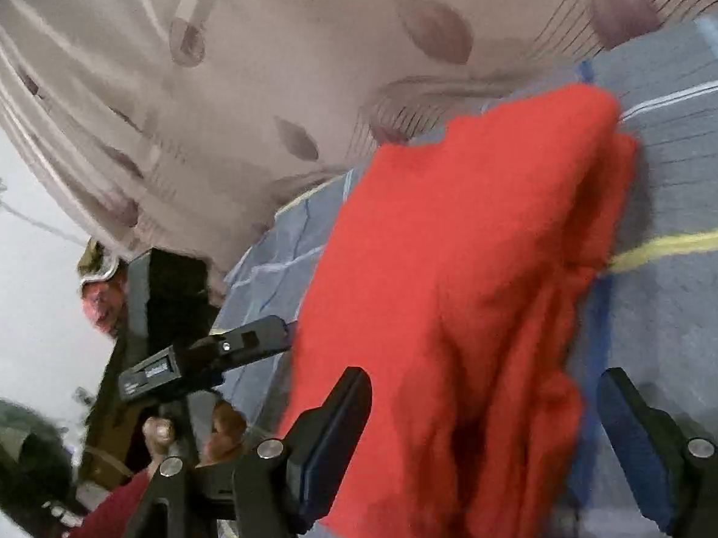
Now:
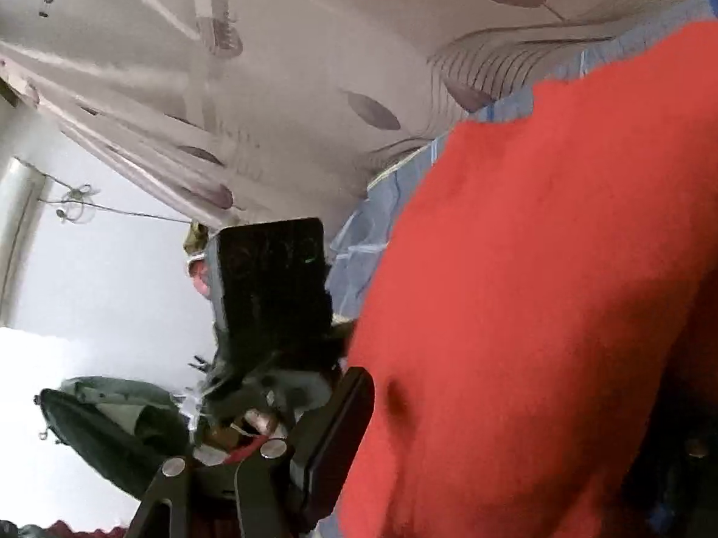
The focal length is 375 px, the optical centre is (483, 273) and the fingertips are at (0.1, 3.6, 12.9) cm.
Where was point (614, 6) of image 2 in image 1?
[514, 69]
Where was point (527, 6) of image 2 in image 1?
[452, 63]
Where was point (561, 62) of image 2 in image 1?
[467, 110]
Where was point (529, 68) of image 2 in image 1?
[441, 113]
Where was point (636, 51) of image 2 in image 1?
[522, 102]
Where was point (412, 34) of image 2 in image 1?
[355, 75]
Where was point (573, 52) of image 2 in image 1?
[477, 103]
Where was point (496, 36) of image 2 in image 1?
[421, 85]
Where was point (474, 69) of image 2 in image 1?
[397, 111]
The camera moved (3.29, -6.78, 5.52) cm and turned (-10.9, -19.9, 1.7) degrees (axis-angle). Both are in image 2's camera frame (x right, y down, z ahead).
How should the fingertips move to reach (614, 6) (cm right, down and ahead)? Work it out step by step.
In image 1: (514, 69)
Lens distortion: too large to triangulate
Depth ≈ 17.2 cm
Right of the camera ≈ 7.8 cm
Down from the camera ≈ -16.0 cm
From the fingertips = (right, down, depth) - fingertips = (7.8, -16.0, 17.2) - (0.1, 3.6, 12.9) = (7.7, -19.6, 4.3) cm
Would closing now pinch that exact spot? no
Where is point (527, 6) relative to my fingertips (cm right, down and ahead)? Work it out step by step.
In image 1: (452, 63)
Lens distortion: too large to triangulate
Depth ≈ 19.3 cm
Right of the camera ≈ 2.8 cm
Down from the camera ≈ -17.0 cm
From the fingertips = (right, down, depth) - fingertips = (2.8, -17.0, 19.3) - (0.1, 3.6, 12.9) = (2.7, -20.6, 6.4) cm
Would closing now pinch that exact spot? no
